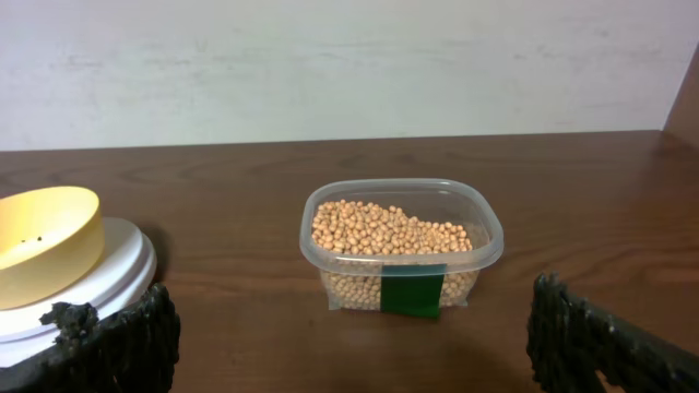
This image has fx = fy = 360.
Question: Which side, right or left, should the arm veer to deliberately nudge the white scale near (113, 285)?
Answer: left

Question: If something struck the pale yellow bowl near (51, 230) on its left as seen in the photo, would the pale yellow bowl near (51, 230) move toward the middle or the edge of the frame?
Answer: the middle

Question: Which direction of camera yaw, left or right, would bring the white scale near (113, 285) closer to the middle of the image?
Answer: left

